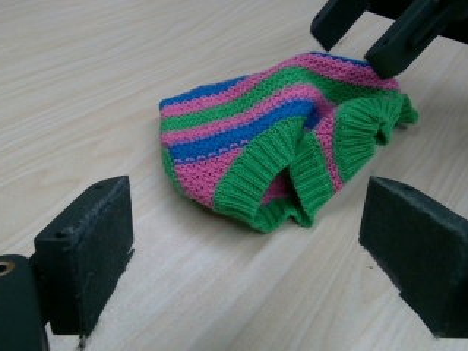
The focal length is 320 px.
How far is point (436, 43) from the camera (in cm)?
38.0
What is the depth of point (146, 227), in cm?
18.0
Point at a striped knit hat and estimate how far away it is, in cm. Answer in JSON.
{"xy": [275, 144], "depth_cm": 16.9}
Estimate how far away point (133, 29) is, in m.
0.34
